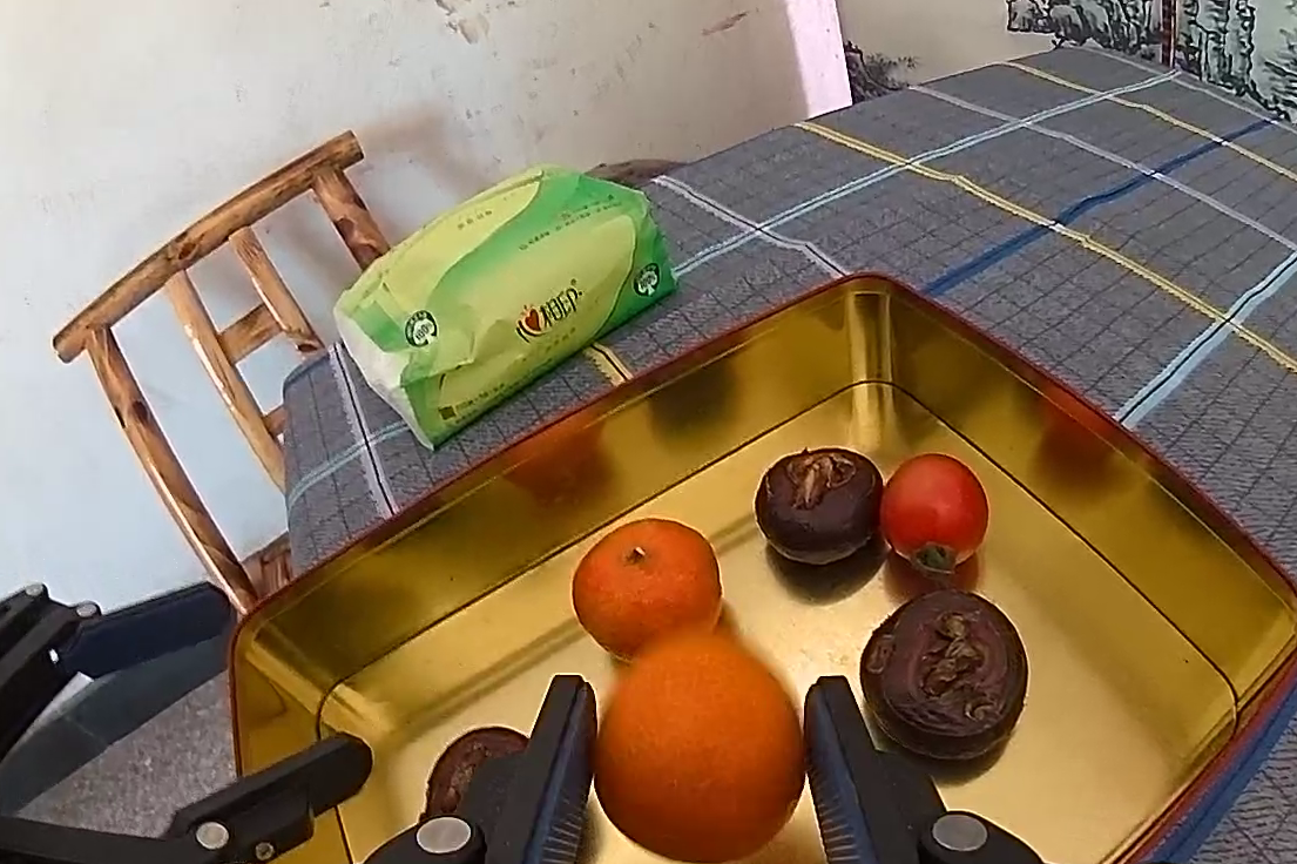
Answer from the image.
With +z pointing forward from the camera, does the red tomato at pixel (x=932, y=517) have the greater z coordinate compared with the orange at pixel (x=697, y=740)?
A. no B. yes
B
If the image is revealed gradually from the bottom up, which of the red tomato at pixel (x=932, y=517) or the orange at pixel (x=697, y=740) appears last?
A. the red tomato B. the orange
A
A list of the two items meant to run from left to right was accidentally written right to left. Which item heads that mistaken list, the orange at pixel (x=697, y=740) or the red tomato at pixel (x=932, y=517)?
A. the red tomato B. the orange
A
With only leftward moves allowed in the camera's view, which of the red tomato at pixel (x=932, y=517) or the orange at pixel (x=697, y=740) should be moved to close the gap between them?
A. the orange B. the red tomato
B
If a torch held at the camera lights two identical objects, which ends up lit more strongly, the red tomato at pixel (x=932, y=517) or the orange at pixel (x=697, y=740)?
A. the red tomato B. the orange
B
